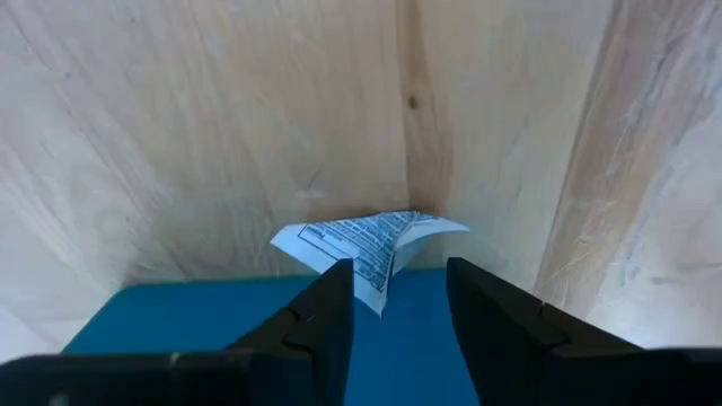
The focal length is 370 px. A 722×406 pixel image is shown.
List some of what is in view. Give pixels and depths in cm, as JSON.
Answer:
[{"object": "single packet", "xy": [367, 239], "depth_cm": 12.3}]

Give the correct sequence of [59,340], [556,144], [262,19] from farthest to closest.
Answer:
[59,340] > [556,144] > [262,19]

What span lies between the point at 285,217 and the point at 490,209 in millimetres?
72

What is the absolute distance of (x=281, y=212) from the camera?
13.2 cm

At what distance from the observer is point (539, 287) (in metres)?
0.156

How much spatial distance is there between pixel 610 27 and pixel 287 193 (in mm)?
100

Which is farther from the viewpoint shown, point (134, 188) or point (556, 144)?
point (134, 188)

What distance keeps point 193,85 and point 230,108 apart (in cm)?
1.1

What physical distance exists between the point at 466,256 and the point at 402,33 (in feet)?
0.293

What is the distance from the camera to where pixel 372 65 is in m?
0.093

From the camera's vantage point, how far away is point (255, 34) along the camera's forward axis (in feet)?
0.292

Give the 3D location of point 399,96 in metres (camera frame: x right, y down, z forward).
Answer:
(0.010, -0.030, 0.099)

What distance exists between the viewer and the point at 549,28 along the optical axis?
0.085 meters

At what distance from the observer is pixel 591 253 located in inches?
5.48

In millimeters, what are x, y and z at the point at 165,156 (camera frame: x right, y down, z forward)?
(-64, -16, 116)

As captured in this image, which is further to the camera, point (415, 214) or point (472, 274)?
point (415, 214)

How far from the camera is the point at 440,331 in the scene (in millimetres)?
119

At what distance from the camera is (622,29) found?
0.276 feet
